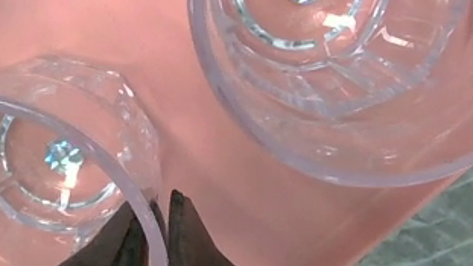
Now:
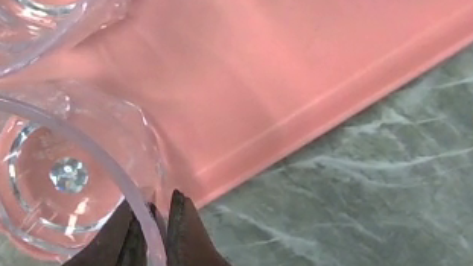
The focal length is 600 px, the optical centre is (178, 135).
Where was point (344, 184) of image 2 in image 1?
out of view
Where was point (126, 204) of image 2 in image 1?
on the gripper
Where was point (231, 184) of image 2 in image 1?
out of view
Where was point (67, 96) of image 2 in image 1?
out of view
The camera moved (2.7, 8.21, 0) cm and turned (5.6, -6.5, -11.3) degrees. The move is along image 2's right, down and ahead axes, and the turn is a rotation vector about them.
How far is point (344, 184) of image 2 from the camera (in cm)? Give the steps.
Same point in image 1: out of view, so can't triangulate
Depth ≈ 22.1 cm
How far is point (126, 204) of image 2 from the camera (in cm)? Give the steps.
Same point in image 1: it moves with the camera, so can't triangulate
Depth ≈ 13.4 cm
